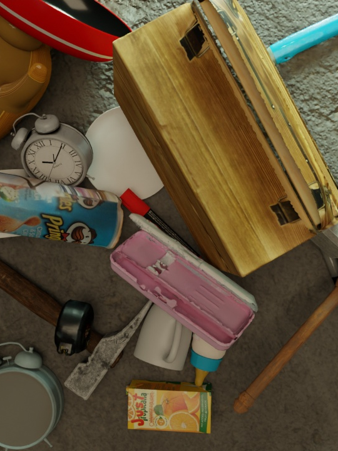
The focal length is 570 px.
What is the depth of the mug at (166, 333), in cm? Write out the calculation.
Opposite edges: (158, 306), (140, 360)
Real span parallel to the image plane: about 7.7 cm
Span in pixels = sqrt((158 - 140)^2 + (360 - 306)^2) = 57 px
Depth = focal length * real span / span in pixels = 570 * 7.7 / 57 = 77.0 cm
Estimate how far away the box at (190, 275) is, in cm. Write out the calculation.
Opposite edges: (123, 241), (244, 329)
Real span parallel to the image plane: about 19.1 cm
Span in pixels = sqrt((244 - 123)^2 + (329 - 241)^2) = 150 px
Depth = focal length * real span / span in pixels = 570 * 19.1 / 150 = 72.6 cm
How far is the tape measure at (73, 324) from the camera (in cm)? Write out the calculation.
Opposite edges: (79, 301), (67, 355)
Real span parallel to the image plane: about 7.5 cm
Span in pixels = sqrt((79 - 67)^2 + (355 - 301)^2) = 55 px
Depth = focal length * real span / span in pixels = 570 * 7.5 / 55 = 77.7 cm
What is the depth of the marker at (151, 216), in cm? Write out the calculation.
Opposite edges: (125, 190), (197, 256)
Real span parallel to the image plane: about 13.7 cm
Span in pixels = sqrt((197 - 125)^2 + (256 - 190)^2) = 98 px
Depth = focal length * real span / span in pixels = 570 * 13.7 / 98 = 79.7 cm
